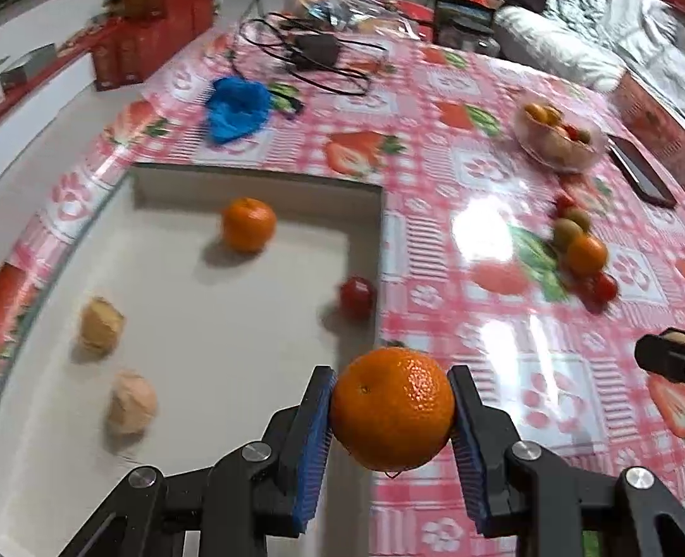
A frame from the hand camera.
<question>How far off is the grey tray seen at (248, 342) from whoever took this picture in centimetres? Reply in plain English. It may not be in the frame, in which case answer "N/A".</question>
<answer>Approximately 21.6cm.</answer>
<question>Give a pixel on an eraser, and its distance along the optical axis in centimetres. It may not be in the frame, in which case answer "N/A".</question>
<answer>N/A</answer>
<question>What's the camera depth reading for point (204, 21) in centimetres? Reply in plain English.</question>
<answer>Maybe 226.6cm.</answer>
